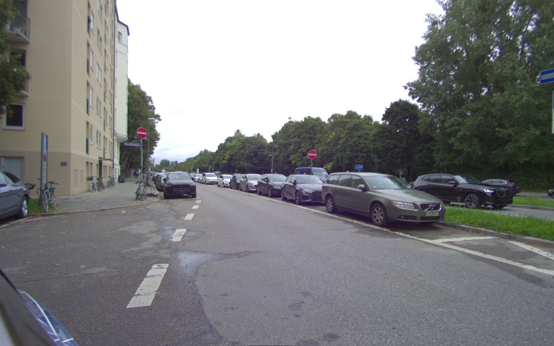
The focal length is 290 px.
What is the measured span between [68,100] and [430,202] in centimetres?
1846

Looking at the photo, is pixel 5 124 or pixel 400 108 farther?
pixel 400 108

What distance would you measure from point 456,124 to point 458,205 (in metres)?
36.7

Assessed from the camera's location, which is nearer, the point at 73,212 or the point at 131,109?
the point at 73,212

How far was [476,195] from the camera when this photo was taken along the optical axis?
44.0ft

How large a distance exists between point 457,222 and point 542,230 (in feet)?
5.76

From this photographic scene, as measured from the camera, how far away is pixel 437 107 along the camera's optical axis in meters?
39.9

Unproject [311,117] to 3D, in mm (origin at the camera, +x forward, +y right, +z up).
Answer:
(79710, 10843, 14608)

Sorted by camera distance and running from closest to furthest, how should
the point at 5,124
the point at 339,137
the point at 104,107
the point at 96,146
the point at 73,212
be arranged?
the point at 73,212 → the point at 5,124 → the point at 96,146 → the point at 104,107 → the point at 339,137

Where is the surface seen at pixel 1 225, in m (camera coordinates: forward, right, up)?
(7.33, -6.91, -1.32)

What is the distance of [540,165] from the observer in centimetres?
3329

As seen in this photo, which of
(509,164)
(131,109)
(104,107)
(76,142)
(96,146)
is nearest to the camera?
(76,142)

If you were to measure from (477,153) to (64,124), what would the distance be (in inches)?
1697

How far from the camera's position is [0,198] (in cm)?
789

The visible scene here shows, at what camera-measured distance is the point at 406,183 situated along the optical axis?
902 centimetres

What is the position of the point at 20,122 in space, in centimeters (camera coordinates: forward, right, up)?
(1841, -1612, 311)

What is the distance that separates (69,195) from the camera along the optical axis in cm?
1492

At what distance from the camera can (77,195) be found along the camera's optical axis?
15240mm

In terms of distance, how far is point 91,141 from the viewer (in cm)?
2219

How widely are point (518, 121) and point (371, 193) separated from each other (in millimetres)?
38716

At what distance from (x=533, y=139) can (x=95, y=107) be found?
43483 millimetres

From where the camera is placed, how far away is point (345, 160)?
60463 mm

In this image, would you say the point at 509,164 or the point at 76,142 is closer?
the point at 76,142
